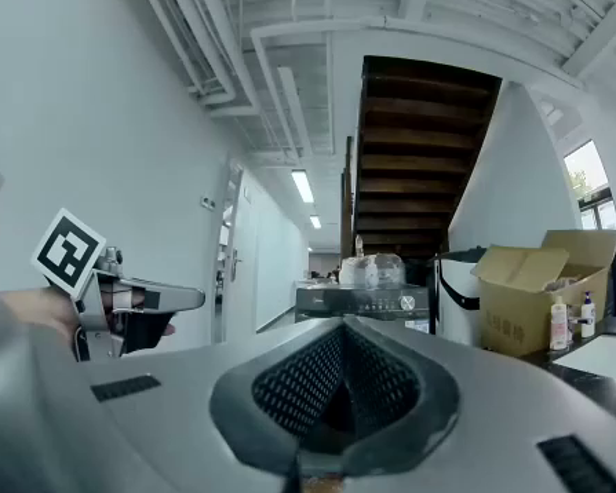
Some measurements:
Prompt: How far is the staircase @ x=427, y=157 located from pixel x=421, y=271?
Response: 1.31 m

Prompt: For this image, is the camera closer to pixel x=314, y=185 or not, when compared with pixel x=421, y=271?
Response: no

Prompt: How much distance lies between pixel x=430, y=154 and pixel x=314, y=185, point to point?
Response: 2.01 m

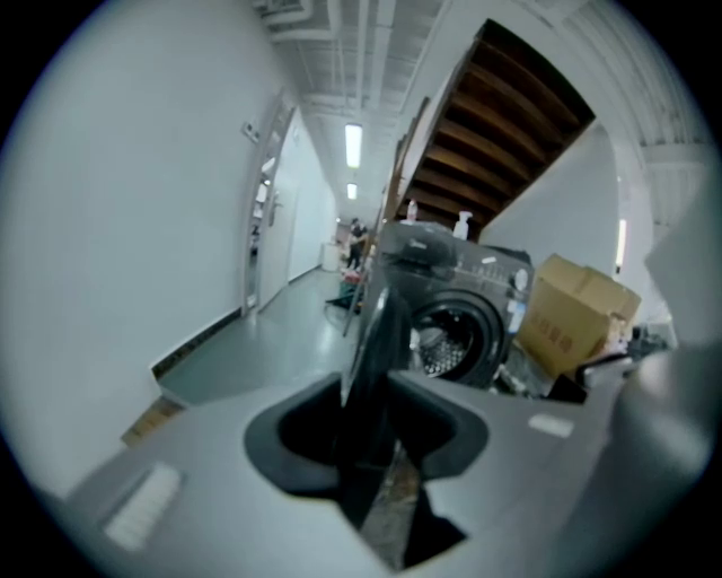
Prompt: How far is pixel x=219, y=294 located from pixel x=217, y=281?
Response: 0.10 m

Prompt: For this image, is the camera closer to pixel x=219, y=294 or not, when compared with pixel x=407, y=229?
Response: no

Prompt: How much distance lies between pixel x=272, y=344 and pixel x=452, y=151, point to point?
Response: 2.31 m

